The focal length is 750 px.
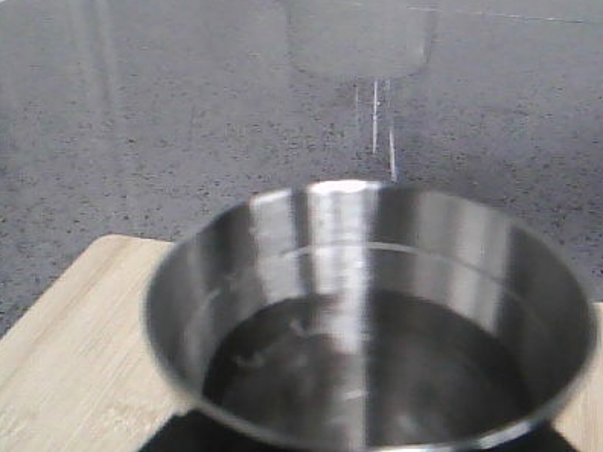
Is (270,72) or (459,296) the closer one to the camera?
(459,296)

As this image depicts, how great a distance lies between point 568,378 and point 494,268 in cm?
2.4

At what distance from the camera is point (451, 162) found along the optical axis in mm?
460

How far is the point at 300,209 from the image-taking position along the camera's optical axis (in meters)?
0.118

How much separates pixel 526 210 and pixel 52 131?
0.307m

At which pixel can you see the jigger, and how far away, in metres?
(373,314), 0.122 metres

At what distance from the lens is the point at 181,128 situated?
0.507m

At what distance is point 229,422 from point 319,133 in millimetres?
433

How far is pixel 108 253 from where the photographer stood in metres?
0.351

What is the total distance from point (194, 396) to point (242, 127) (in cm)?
43.8

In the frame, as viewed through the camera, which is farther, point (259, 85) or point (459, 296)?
point (259, 85)

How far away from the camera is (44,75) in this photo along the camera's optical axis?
59.2cm

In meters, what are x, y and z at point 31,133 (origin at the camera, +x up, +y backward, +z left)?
(0.061, -0.503, 0.175)

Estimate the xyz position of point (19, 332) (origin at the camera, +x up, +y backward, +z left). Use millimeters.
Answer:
(-41, -308, 110)

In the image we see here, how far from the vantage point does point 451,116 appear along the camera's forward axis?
0.517 meters

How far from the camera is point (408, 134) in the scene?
1.622 feet

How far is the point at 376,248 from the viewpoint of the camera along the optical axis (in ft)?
0.396
